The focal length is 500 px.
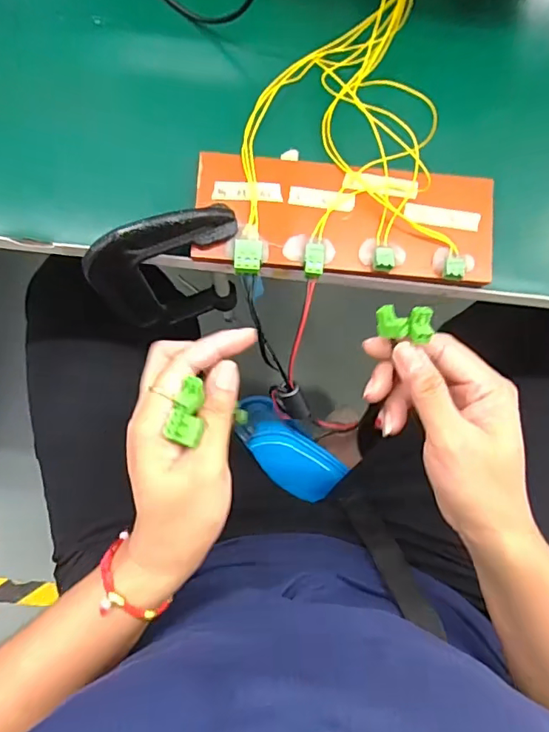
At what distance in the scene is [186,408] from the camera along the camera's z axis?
282mm

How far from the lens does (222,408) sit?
0.291m

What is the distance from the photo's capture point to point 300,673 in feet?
0.731

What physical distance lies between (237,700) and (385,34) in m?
0.380

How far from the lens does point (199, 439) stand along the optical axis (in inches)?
10.94

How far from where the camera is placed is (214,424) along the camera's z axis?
0.287 meters

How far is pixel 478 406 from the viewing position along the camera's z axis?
0.293 meters

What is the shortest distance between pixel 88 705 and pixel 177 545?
0.084 m

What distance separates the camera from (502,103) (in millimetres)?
463

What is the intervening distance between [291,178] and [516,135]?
27.3 centimetres

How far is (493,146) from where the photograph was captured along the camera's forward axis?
48.5 cm

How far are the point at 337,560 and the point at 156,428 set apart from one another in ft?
0.635

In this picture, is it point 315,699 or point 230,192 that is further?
point 230,192

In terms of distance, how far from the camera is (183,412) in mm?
280

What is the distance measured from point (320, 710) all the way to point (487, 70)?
0.513 meters

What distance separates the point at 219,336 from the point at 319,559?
199 mm

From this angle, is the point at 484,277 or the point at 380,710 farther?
the point at 484,277

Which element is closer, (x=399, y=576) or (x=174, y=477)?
(x=174, y=477)

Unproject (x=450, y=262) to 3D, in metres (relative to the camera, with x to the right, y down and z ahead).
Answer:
(0.112, -0.066, 0.319)

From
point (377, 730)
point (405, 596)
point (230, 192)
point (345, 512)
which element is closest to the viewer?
point (377, 730)

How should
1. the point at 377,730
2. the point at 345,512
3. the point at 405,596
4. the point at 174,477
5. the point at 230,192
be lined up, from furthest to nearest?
the point at 345,512 → the point at 405,596 → the point at 230,192 → the point at 174,477 → the point at 377,730

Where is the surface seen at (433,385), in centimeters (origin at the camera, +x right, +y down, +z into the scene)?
(9.3, 1.1, 29.2)

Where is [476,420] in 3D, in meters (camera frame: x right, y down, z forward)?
(0.118, 0.032, 0.291)
